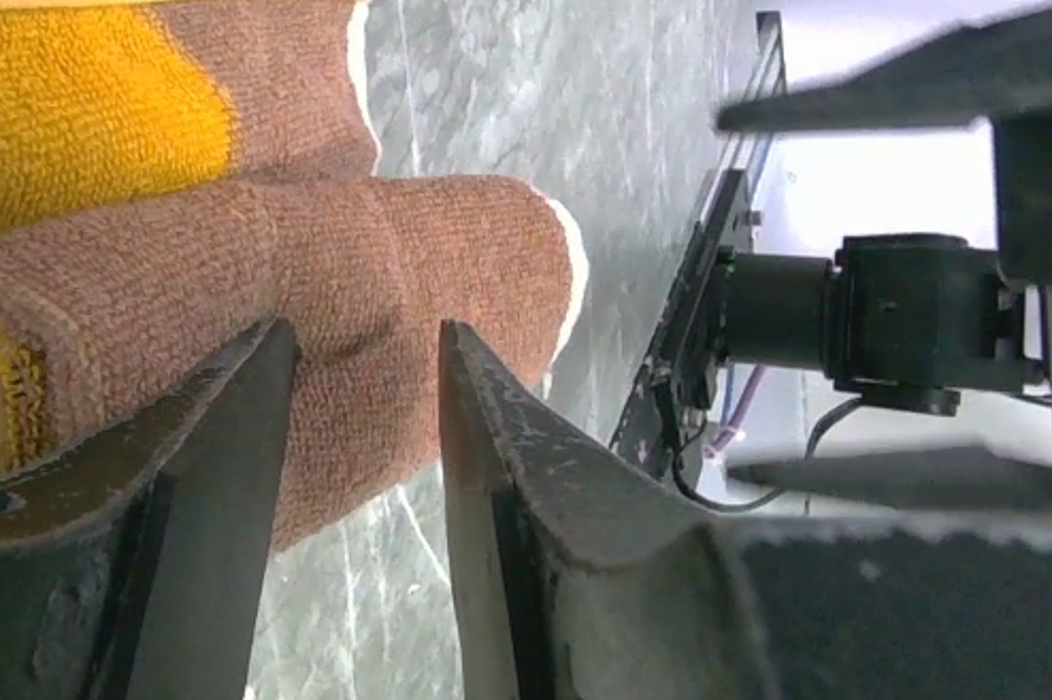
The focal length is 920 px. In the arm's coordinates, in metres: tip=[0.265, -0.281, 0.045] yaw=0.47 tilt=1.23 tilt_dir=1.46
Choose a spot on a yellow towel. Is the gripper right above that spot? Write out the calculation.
Yellow towel: pixel (22, 54)
Where the gripper would land: (345, 338)
Offset right in the image ≈ -0.048 m
Offset up in the image ≈ 0.039 m
Image right, in the arm's axes = (cos(yaw), sin(yaw)) = (cos(0.47), sin(0.47)) = (0.892, 0.453)
Image up, in the arm's axes = (-sin(yaw), cos(yaw)) = (-0.453, 0.892)
Move = offset right × image right + offset up × image up = -0.048 × (0.892, 0.453) + 0.039 × (-0.453, 0.892) = (-0.060, 0.013) m
Goal = tip + move = (0.265, -0.281) + (-0.060, 0.013) = (0.205, -0.268) m
Distance to move = √((-0.060)² + 0.013²) = 0.061 m
Lined up (within 0.02 m)? 0.061 ≥ 0.02, so no
